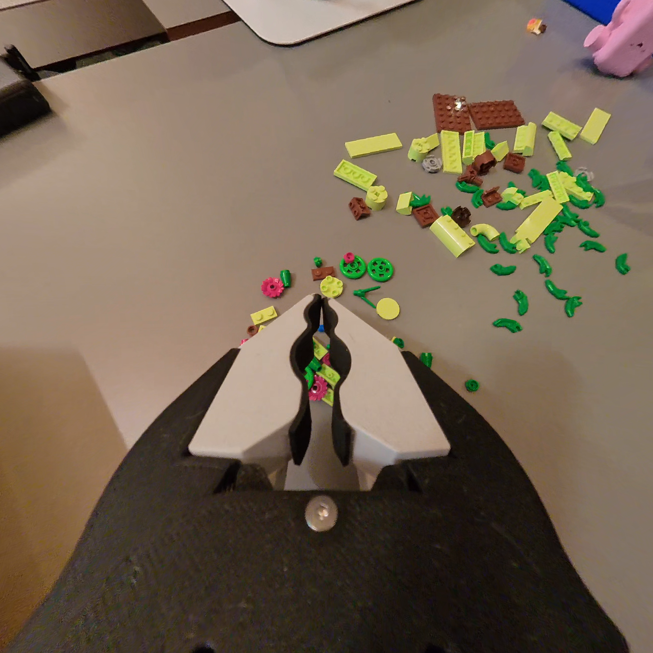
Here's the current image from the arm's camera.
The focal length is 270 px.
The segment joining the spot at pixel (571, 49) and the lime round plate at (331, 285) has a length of 41.1 cm.
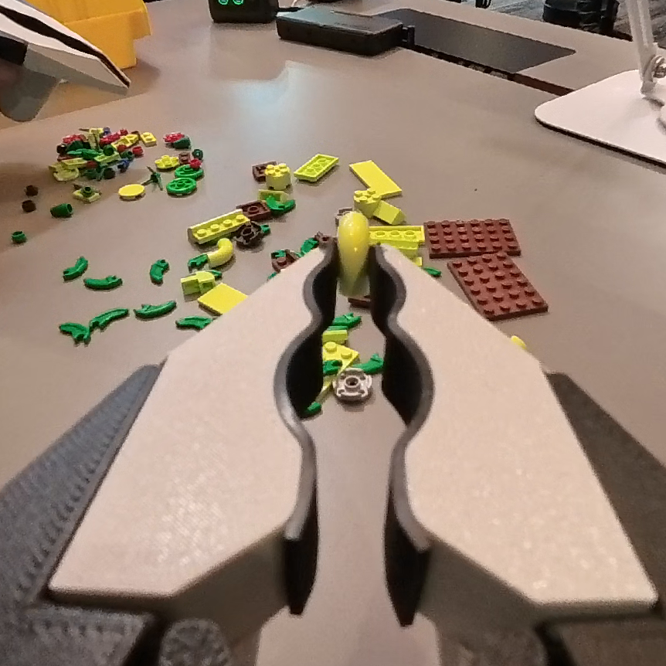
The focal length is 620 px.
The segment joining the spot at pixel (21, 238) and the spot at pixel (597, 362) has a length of 31.0 cm.
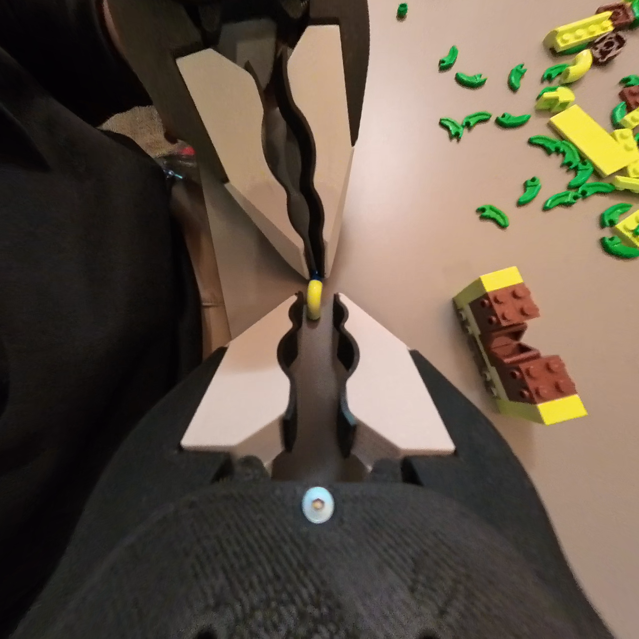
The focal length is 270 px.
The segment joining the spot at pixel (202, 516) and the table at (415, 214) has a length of 17.1 cm.
